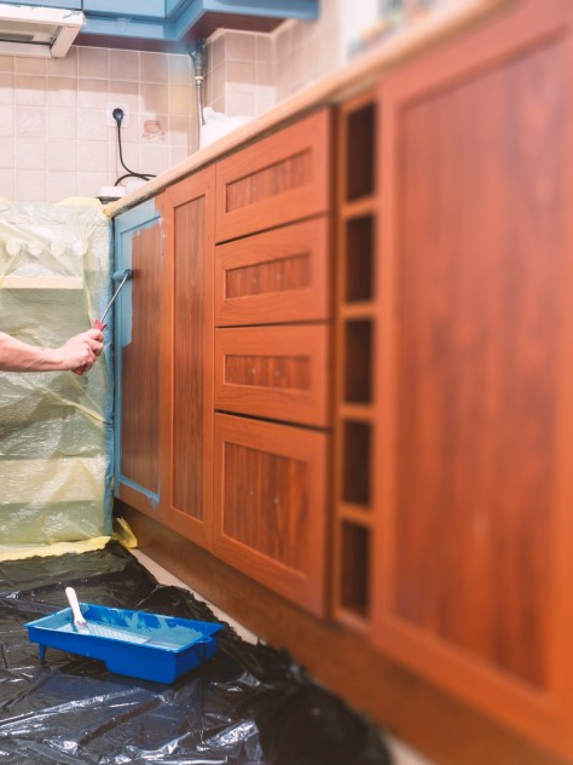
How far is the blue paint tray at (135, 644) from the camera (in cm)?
117.6
